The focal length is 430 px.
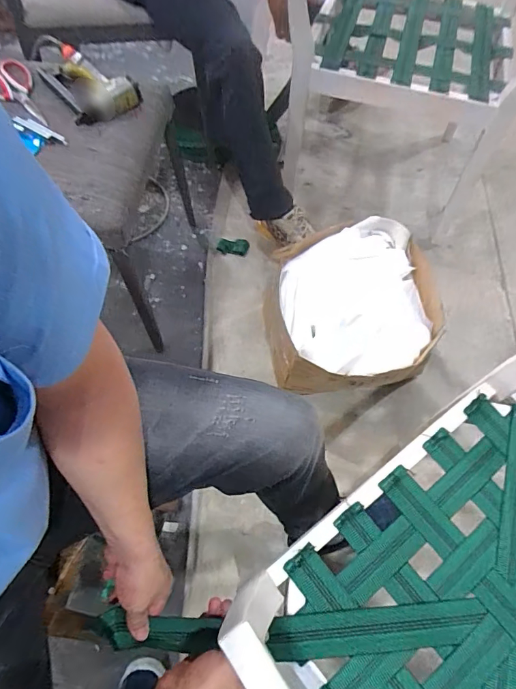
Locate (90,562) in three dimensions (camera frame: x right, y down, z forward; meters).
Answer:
(-0.355, 0.464, 0.909)

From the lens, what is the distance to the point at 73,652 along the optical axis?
77.9 cm

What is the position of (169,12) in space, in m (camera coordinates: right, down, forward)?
(-0.211, -0.791, 1.087)

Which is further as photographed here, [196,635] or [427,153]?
[427,153]

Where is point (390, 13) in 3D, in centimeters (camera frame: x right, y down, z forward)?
(38.2, -94.3, 128.0)

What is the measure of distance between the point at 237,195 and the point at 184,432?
3.519ft

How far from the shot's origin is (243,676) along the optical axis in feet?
1.10

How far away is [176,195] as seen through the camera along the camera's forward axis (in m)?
1.45

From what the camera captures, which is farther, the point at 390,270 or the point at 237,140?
the point at 237,140

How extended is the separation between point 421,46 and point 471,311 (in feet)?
2.32

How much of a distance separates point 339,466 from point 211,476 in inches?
21.35

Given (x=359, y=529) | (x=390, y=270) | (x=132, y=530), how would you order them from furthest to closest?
(x=390, y=270)
(x=359, y=529)
(x=132, y=530)

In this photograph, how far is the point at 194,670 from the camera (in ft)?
1.48

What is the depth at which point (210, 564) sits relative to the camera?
2.983 ft

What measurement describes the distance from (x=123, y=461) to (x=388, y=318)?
27.92 inches

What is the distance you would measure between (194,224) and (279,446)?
994mm

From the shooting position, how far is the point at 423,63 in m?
1.12

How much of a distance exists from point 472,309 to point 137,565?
116.0cm

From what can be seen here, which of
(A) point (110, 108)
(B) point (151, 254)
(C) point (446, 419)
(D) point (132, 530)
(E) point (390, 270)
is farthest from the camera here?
(B) point (151, 254)

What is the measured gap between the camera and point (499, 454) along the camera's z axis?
0.62m

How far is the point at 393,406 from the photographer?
43.75 inches

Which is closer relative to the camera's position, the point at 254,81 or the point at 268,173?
the point at 254,81

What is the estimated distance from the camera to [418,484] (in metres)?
0.59
